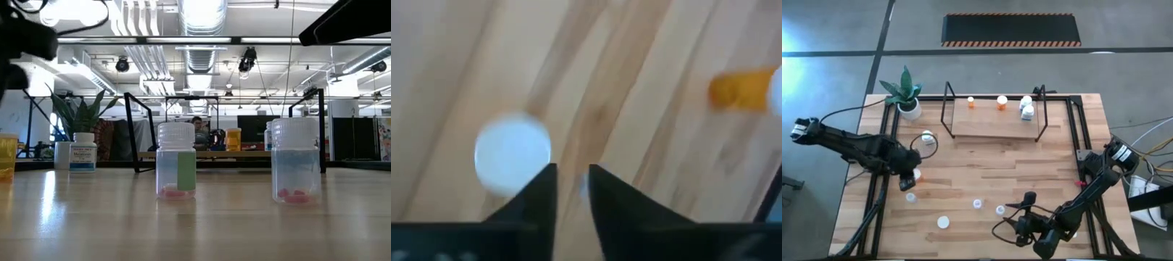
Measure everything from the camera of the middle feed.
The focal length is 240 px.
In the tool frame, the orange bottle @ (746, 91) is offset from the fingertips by nineteen centimetres right, one centimetre up and fifteen centimetres forward.
